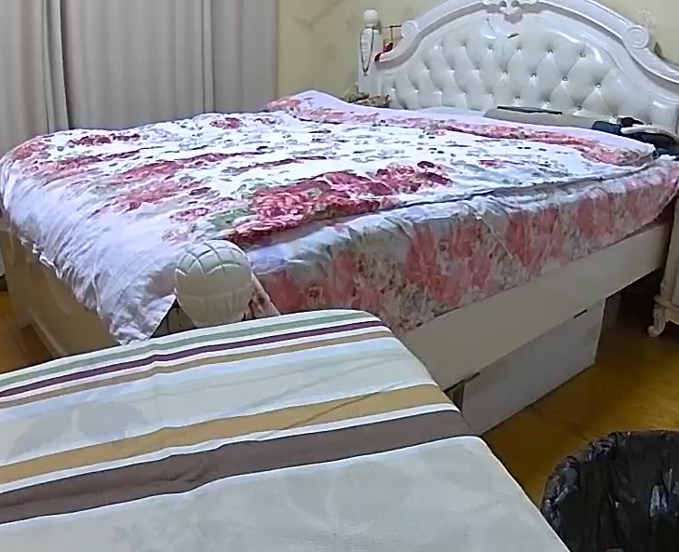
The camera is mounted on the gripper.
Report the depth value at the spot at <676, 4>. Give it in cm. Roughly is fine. 181 cm
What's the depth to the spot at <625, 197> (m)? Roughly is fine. 1.38 m
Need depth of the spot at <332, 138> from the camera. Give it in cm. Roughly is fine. 165 cm
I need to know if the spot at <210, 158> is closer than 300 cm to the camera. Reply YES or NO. YES
